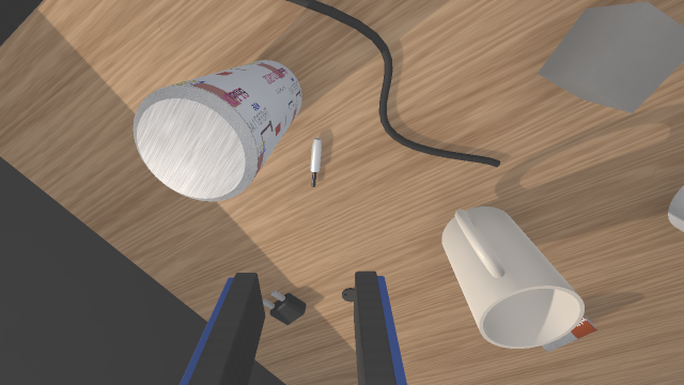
Question: How long is a straight line from the fingertips to the mug near (515,275) (centimetres)?
Answer: The fingertips are 18.0 centimetres from the mug near (515,275).

Question: Estimate the distance from the fingertips to the cube near (617,55). In centimetres, please.
Answer: Something like 23.0 centimetres.

Question: Report fingertip-to-spot at pixel (469,197) range. In centimetres, please.
Answer: 23.1 centimetres in a straight line.

Question: How far is it from the fingertips to the key near (348,294) (centimetres)?
Answer: Close to 27.0 centimetres.

